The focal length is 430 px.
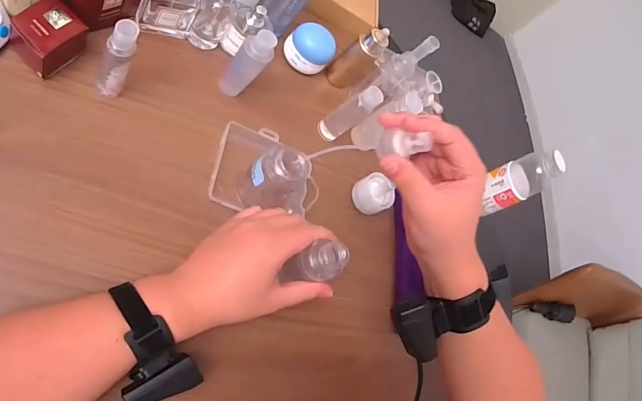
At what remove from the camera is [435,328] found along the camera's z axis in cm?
39.1

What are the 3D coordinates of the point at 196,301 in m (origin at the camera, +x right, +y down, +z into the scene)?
(-0.097, 0.082, 0.328)

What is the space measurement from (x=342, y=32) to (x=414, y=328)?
19.77 inches

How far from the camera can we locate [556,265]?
87.13 inches

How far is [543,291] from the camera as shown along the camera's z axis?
3.700 feet

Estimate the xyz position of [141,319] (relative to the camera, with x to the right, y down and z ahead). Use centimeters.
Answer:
(-13.3, 9.3, 29.9)

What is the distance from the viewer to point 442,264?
367mm

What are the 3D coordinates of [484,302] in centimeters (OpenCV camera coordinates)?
(15.4, 9.6, 37.5)

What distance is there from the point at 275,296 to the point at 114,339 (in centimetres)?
13.9

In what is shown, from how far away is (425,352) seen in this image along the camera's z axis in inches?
15.50

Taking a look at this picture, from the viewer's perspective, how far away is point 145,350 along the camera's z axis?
11.62 inches

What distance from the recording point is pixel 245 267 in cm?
34.2

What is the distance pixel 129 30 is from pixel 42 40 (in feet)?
0.315

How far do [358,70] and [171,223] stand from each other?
0.345 m

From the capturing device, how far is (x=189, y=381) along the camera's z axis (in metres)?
0.335

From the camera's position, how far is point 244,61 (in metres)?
0.444

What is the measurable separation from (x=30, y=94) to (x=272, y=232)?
0.283 meters
